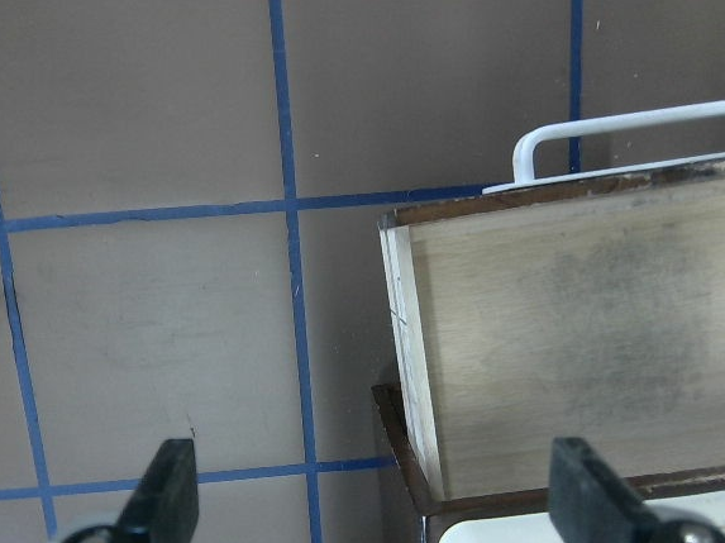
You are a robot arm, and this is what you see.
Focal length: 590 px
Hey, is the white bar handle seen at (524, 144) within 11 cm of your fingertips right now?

no

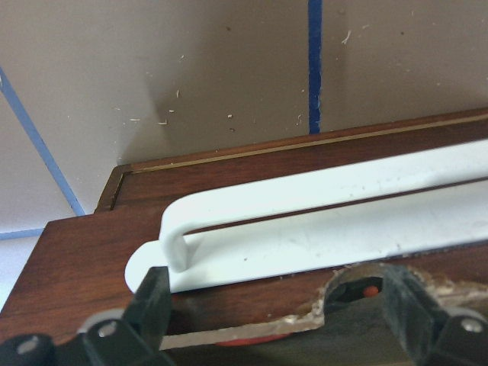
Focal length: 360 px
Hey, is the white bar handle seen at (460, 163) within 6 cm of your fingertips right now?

no

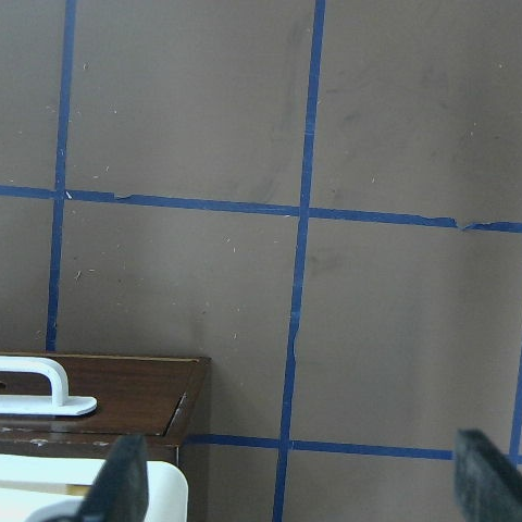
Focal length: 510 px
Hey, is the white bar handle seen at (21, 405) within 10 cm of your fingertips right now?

no

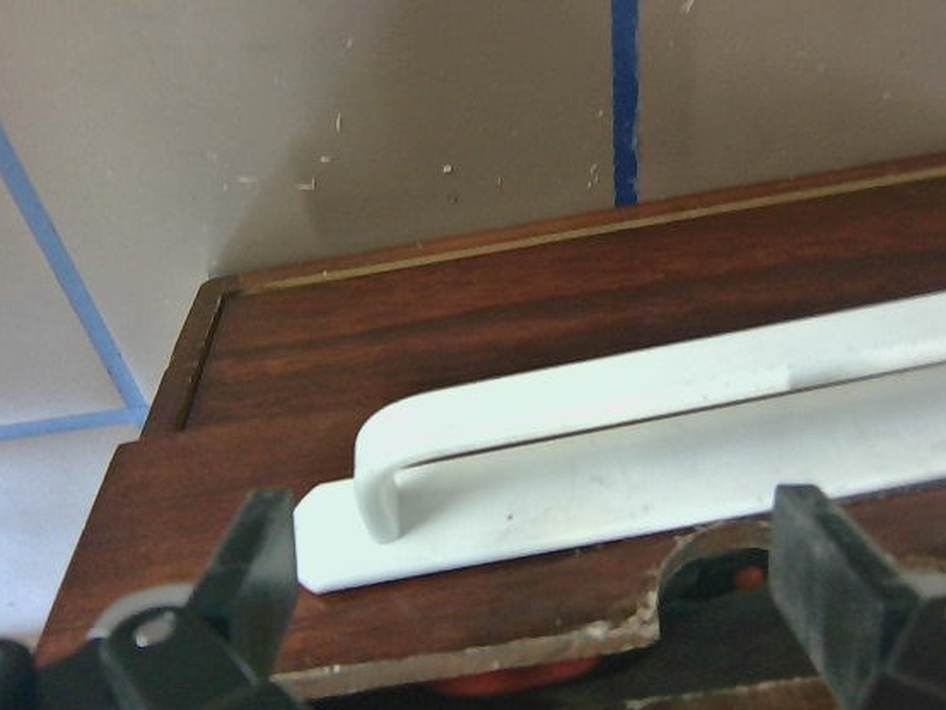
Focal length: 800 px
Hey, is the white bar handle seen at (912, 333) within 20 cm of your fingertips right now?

yes

